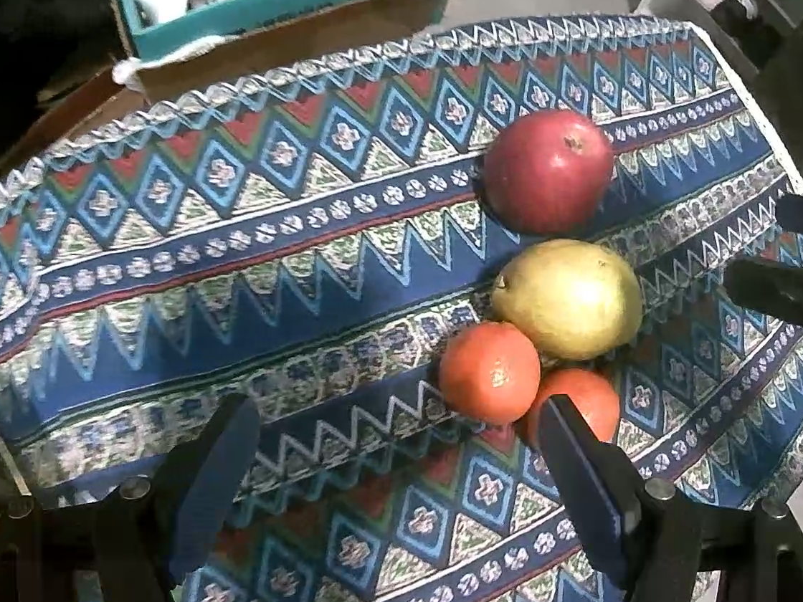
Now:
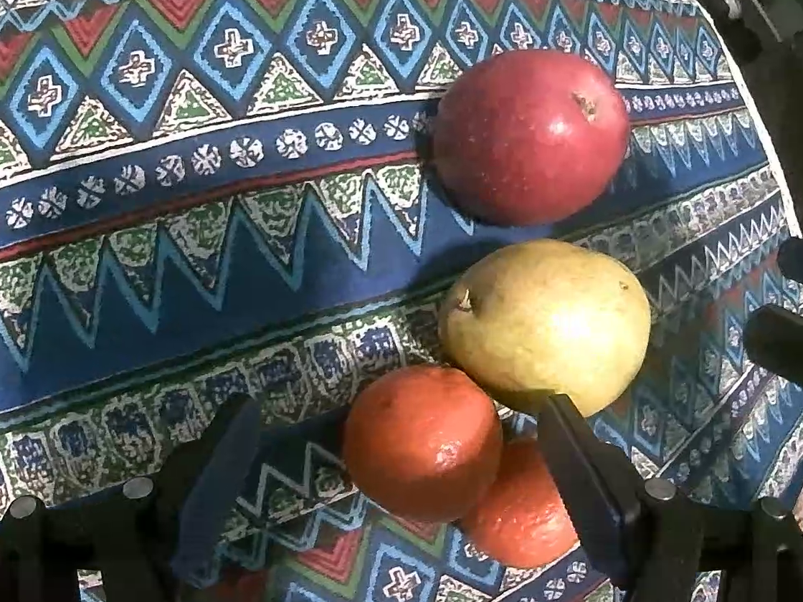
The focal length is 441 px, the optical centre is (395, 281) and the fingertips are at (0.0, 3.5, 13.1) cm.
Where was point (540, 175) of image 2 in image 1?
[546, 199]
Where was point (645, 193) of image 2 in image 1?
[655, 198]
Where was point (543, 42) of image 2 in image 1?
[557, 97]
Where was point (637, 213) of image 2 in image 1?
[649, 215]
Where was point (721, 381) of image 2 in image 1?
[745, 341]
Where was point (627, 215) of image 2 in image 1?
[640, 217]
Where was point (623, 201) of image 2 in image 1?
[636, 206]
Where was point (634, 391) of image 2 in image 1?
[659, 347]
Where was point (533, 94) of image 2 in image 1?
[536, 143]
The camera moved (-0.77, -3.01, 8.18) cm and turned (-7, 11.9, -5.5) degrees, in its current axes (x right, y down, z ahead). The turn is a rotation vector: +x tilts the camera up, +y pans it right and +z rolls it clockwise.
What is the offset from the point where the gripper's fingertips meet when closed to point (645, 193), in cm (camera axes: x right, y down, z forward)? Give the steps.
Same point in image 1: (655, 198)
Lens distortion: too large to triangulate
Depth ≈ 21.8 cm
Right of the camera ≈ 14.2 cm
Down from the camera ≈ -5.0 cm
Offset = (right, down, depth) - fingertips = (14.2, -5.0, 21.8) - (0.0, 3.5, 13.1) = (14.2, -8.5, 8.7) cm
If I closed now, would that point be between the fingertips? no
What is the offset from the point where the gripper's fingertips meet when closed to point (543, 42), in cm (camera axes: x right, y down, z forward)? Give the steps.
Same point in image 1: (557, 97)
Lens distortion: too large to triangulate
Depth ≈ 20.1 cm
Right of the camera ≈ 7.9 cm
Down from the camera ≈ -12.7 cm
Offset = (right, down, depth) - fingertips = (7.9, -12.7, 20.1) - (0.0, 3.5, 13.1) = (7.9, -16.2, 7.0) cm
If I closed now, would that point be between the fingertips? no
